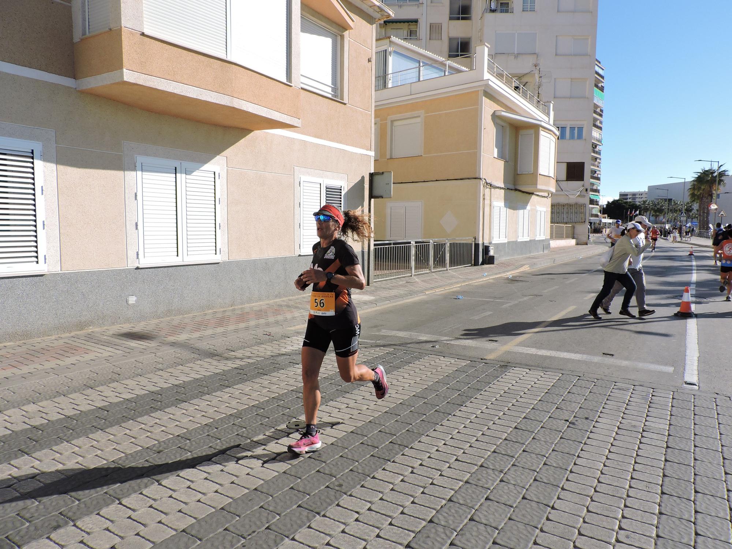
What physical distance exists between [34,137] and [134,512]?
6362 millimetres

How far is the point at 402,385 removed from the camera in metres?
5.66

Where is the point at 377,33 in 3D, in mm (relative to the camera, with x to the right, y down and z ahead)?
(1112, -22537, 48375)

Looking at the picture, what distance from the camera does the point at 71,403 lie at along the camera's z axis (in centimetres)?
502

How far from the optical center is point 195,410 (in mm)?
4828

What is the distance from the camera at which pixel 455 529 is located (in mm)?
2963

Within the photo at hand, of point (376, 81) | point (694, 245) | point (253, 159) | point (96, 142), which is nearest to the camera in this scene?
point (96, 142)

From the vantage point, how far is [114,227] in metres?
8.44

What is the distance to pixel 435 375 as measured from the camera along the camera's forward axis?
6.04m

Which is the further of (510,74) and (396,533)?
(510,74)

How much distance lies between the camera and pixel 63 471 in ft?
11.8

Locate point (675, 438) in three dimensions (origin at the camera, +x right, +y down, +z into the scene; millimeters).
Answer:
(2552, 1352, 4262)

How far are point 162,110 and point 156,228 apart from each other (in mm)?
2030

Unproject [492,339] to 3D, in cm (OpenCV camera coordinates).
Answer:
(197, 100, 803)

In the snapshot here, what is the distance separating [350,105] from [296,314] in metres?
6.56

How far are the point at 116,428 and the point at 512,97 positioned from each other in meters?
23.1

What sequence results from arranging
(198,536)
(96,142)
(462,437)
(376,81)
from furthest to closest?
(376,81), (96,142), (462,437), (198,536)

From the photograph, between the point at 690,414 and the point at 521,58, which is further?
the point at 521,58

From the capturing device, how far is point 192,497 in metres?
3.28

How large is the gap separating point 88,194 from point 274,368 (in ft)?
14.3

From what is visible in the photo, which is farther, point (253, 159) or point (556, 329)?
point (253, 159)

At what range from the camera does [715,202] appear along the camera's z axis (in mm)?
44344

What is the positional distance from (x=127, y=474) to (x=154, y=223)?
6.31m
